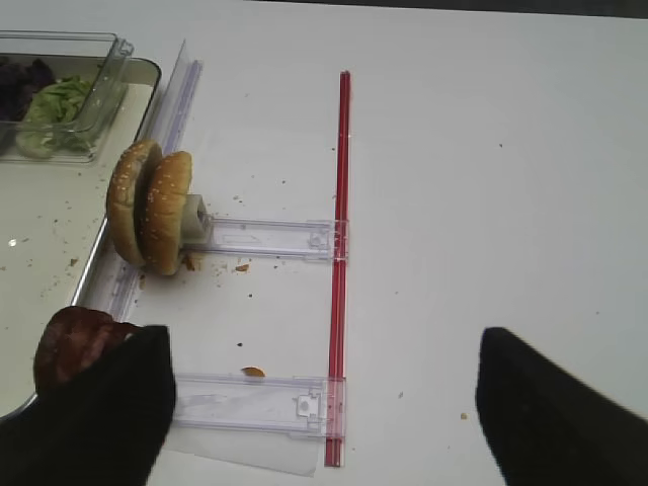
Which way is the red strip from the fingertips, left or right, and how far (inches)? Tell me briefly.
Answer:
Looks like 0.3 in to the right.
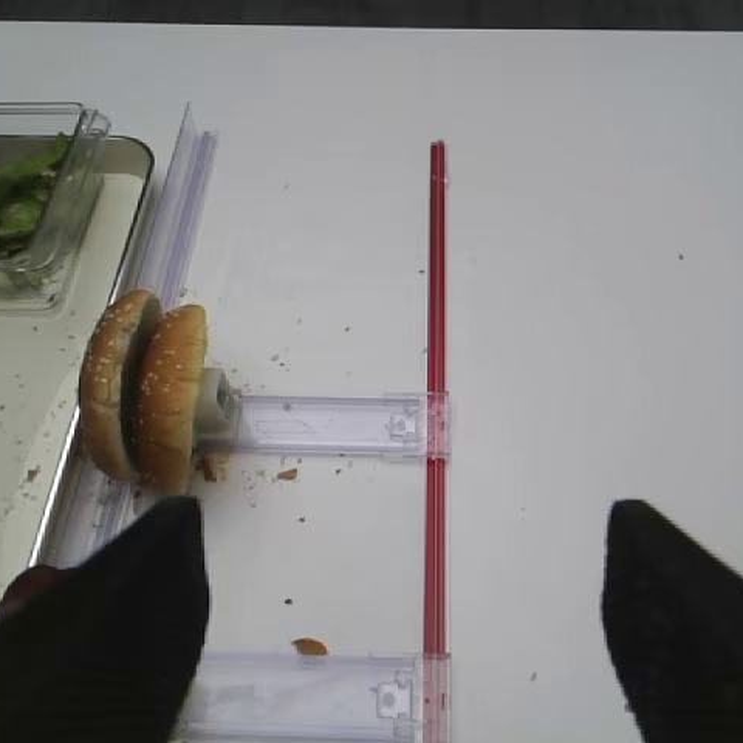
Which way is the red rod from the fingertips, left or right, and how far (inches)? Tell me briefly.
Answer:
Looks like 0.6 in to the right.
